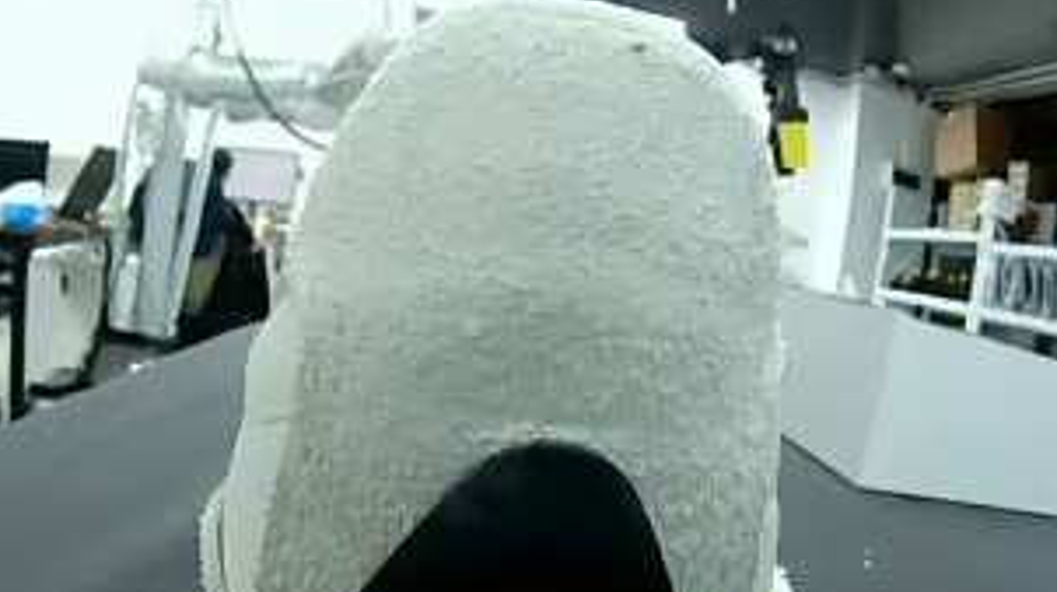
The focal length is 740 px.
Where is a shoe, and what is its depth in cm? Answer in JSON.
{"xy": [533, 281], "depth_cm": 6.8}
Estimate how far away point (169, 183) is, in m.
1.974
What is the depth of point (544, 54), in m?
0.067
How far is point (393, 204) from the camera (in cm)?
7.0
